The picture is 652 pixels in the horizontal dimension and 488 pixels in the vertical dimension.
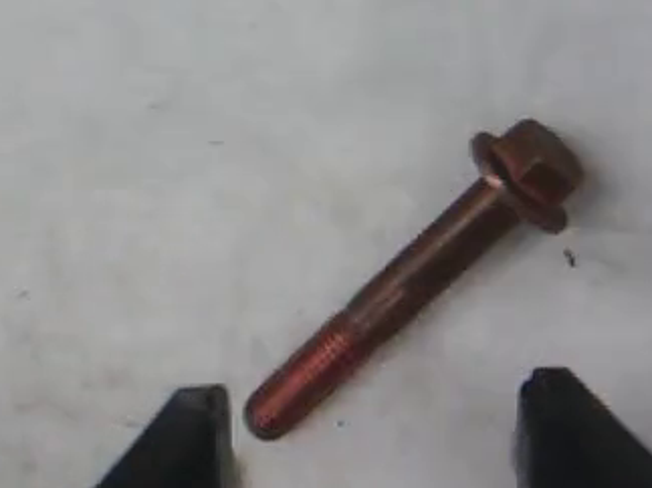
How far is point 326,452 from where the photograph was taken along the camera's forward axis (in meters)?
0.194

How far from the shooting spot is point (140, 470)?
0.321 feet

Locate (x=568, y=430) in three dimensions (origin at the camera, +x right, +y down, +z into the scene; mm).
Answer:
(24, 18, 100)

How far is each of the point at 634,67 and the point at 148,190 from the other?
3.80 inches

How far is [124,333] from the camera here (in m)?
0.205

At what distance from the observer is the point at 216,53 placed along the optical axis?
19.3 centimetres

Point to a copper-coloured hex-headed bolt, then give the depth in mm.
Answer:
[414, 275], 171 mm

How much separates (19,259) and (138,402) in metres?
0.039

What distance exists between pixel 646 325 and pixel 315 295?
0.060m

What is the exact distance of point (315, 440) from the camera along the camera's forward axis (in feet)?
0.637

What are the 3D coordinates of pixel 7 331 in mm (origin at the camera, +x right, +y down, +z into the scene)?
(-66, 18, 213)

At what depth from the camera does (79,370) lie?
0.208 metres

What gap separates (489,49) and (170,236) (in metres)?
0.073

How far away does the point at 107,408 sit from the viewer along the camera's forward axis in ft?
0.680

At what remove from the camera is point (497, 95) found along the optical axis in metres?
0.177
